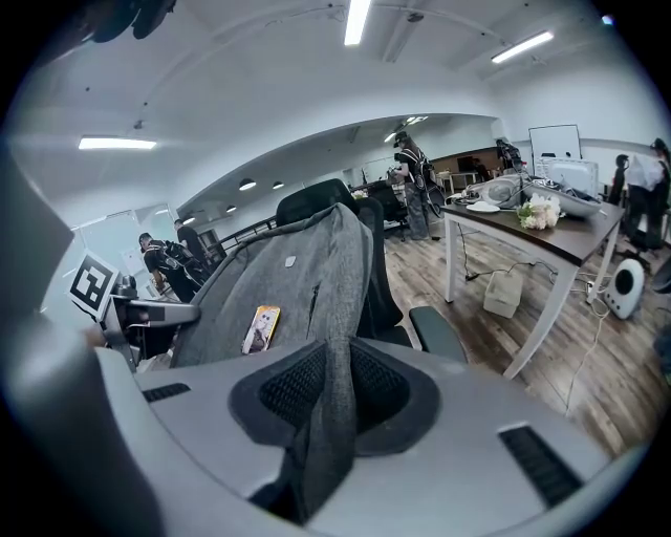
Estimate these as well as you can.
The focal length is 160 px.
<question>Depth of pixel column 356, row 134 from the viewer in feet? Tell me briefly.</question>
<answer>About 12.5ft.</answer>
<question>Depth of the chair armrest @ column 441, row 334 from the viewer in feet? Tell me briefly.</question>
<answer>About 1.1ft.</answer>
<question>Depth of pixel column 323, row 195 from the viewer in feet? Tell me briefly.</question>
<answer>About 2.0ft.</answer>
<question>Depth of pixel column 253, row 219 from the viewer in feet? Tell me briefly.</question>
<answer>About 14.9ft.</answer>
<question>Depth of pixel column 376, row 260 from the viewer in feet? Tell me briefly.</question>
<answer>About 2.1ft.</answer>
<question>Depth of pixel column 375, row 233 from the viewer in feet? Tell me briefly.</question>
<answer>About 2.1ft.</answer>
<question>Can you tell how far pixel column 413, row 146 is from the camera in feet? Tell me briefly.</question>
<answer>Roughly 5.8ft from the viewpoint.</answer>
